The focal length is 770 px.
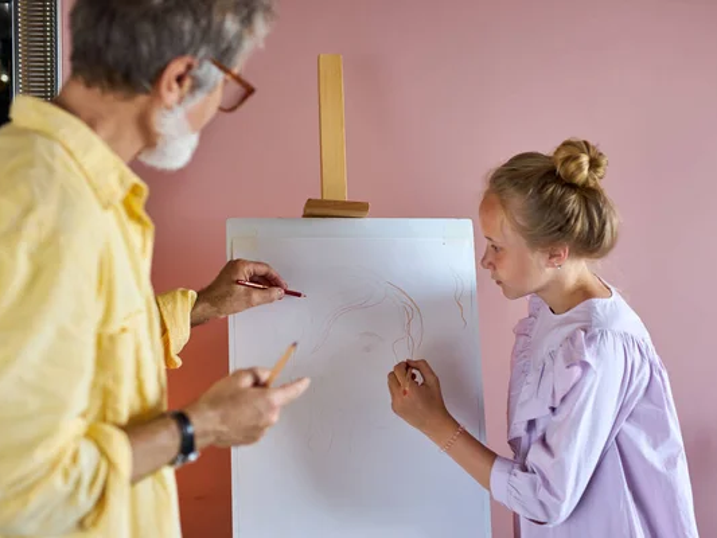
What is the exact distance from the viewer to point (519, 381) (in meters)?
1.47

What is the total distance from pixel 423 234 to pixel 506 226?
199mm

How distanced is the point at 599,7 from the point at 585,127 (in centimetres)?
29

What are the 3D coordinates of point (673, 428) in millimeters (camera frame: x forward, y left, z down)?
(1343, -549, 278)

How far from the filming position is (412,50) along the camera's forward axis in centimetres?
180

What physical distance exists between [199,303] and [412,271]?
0.41 meters

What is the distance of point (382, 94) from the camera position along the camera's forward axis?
179cm

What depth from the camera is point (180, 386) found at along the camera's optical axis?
1.70 meters

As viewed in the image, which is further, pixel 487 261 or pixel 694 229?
pixel 694 229

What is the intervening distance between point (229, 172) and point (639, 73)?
103cm

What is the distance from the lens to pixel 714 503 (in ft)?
6.36

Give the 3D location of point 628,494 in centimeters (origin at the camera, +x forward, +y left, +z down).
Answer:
(131, -46, 38)

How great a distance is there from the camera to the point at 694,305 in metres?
1.93

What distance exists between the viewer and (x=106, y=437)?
816 millimetres

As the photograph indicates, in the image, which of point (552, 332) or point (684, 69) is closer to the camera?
point (552, 332)

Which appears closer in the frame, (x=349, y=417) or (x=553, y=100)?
(x=349, y=417)

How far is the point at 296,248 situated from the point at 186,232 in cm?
36

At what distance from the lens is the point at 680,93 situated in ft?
6.31

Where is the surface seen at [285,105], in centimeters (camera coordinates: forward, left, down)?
(175, 16, -37)

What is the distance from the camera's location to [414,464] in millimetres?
1465

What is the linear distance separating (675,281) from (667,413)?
0.67 meters
